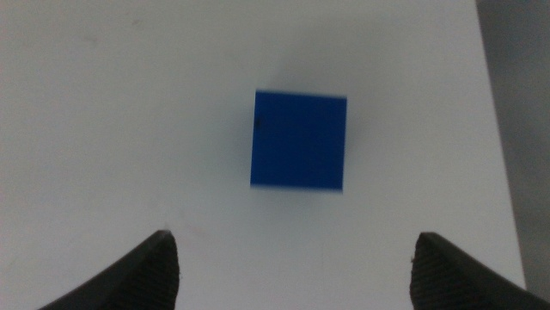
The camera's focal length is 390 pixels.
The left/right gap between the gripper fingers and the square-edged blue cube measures 7mm right.
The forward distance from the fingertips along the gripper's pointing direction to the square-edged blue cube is 96mm.
